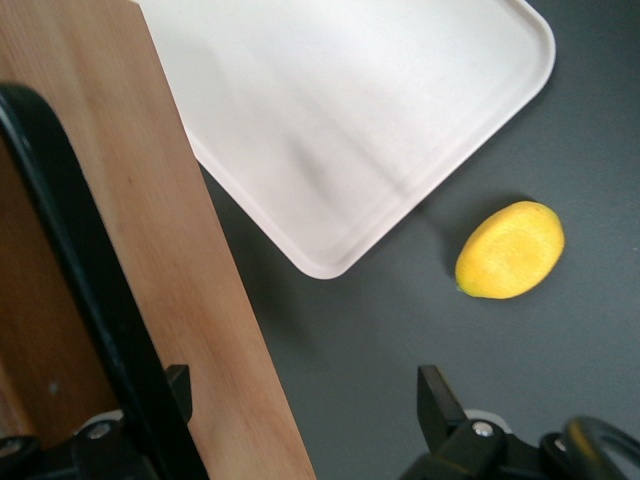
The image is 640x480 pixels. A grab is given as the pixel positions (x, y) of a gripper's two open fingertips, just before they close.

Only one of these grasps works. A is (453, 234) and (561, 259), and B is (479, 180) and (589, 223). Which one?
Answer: A

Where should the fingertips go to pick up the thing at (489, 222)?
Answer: [[459, 223], [551, 274]]

